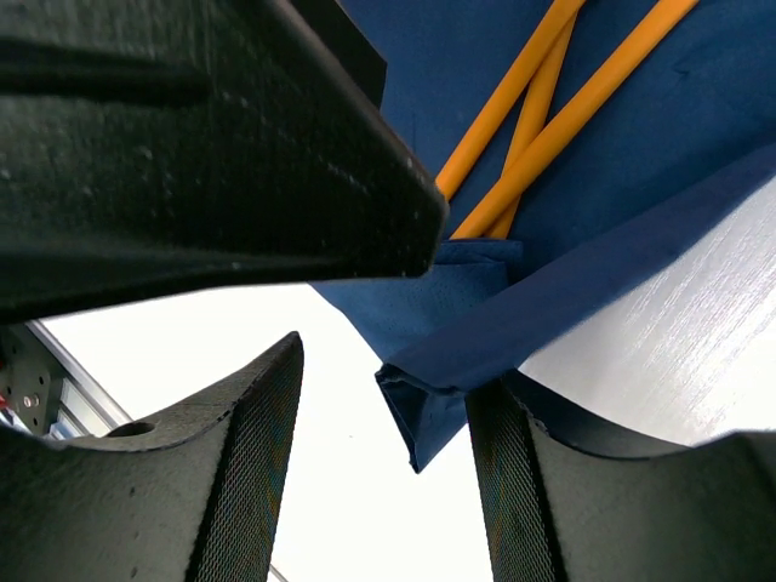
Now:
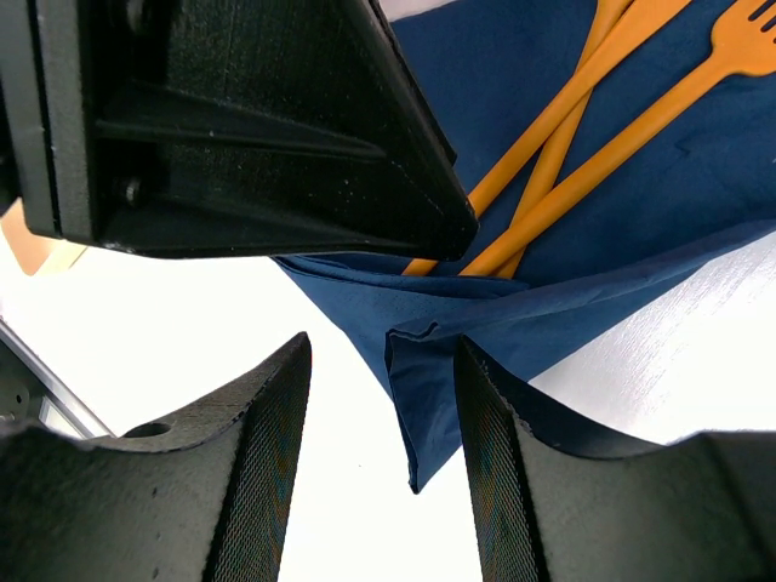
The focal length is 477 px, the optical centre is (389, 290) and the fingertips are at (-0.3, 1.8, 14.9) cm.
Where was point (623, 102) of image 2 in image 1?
[612, 20]
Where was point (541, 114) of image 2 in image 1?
[527, 46]
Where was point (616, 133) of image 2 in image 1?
[604, 60]
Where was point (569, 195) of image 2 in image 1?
[558, 133]
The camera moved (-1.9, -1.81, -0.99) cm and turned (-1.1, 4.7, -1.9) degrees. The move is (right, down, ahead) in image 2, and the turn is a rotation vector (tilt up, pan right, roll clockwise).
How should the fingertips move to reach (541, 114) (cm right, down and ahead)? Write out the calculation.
In image 1: (527, 46)
Lens distortion: small
With the camera's turn undone = (527, 46) rotated by (1.1, -4.7, 1.9) degrees = (495, 44)
Parallax in y = 44 − 114 = -70 px
Pixels from centre = 44 − 290 = -246 px
Depth = (focal length × move down − pixels from centre × move ahead) ÷ parallax = (477 × (-1.81) − (-246) × (-0.99)) ÷ (-70) = (-863.37 − 243.54) ÷ (-70) = -1106.91 ÷ (-70) = 15.8 cm
Right of the camera = (x − centre x) × depth ÷ focal length = (541 − 389) × 15.8 ÷ 477 = 5.0 cm
Down from the camera = (y − centre y) × depth ÷ focal length = (114 − 290) × 15.8 ÷ 477 = -5.8 cm
From the fingertips = (right, down, depth) − fingertips = (5.0, -5.8, 15.8) − (-0.3, 1.8, 14.9) = (5.3, -7.6, 0.9) cm
Would closing now pinch that exact spot? no
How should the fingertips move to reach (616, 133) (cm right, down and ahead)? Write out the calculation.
In image 1: (604, 60)
Lens distortion: small
With the camera's turn undone = (604, 60) rotated by (1.1, -4.7, 1.9) degrees = (568, 63)
Parallax in y = 63 − 133 = -70 px
Pixels from centre = 63 − 290 = -227 px
Depth = (focal length × move down − pixels from centre × move ahead) ÷ parallax = (477 × (-1.81) − (-227) × (-0.99)) ÷ (-70) = (-863.37 − 224.73) ÷ (-70) = -1088.1 ÷ (-70) = 15.5 cm
Right of the camera = (x − centre x) × depth ÷ focal length = (616 − 389) × 15.5 ÷ 477 = 7.4 cm
Down from the camera = (y − centre y) × depth ÷ focal length = (133 − 290) × 15.5 ÷ 477 = -5.1 cm
From the fingertips = (right, down, depth) − fingertips = (7.4, -5.1, 15.5) − (-0.3, 1.8, 14.9) = (7.7, -6.9, 0.6) cm
Would closing now pinch that exact spot? no
